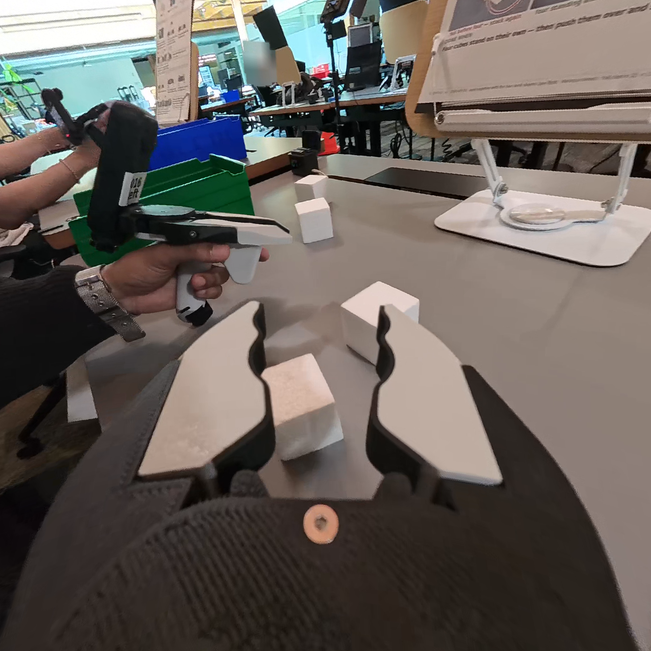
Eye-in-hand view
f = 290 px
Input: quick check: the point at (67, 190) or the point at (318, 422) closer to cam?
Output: The point at (318, 422)
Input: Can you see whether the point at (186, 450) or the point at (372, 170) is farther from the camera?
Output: The point at (372, 170)
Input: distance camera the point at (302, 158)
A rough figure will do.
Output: ~0.71 m
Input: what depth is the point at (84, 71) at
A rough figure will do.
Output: ~4.49 m
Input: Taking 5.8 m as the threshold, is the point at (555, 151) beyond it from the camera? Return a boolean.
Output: False
